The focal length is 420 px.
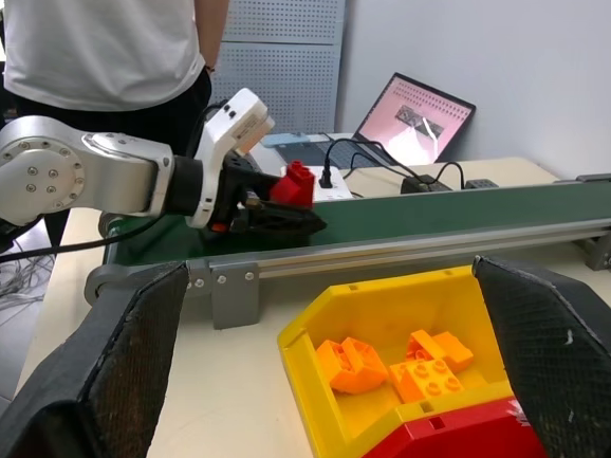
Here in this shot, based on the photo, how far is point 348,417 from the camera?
1.002 ft

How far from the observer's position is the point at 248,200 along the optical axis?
33.1cm

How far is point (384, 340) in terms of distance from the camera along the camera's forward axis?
0.350 meters

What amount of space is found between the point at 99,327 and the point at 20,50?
3.040 feet

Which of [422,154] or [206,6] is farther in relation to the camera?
[422,154]

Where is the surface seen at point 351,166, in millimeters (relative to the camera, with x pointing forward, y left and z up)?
(764, -83, 113)

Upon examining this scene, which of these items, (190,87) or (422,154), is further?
(422,154)

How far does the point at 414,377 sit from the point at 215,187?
0.207 meters

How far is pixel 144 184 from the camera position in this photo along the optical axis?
0.310m

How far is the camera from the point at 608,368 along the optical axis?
0.062 meters

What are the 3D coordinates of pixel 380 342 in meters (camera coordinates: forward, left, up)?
(0.349, -0.062, -0.095)

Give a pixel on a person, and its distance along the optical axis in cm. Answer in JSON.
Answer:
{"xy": [106, 44], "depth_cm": 78.5}

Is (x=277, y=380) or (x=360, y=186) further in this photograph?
(x=360, y=186)

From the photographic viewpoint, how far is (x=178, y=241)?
360 mm

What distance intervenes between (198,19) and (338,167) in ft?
1.492

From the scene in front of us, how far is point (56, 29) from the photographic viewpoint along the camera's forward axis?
74.7 centimetres

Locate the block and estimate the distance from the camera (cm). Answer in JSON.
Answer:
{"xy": [296, 180], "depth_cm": 36.7}

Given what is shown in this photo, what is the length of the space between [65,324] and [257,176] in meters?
0.217

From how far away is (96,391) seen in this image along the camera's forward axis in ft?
0.186
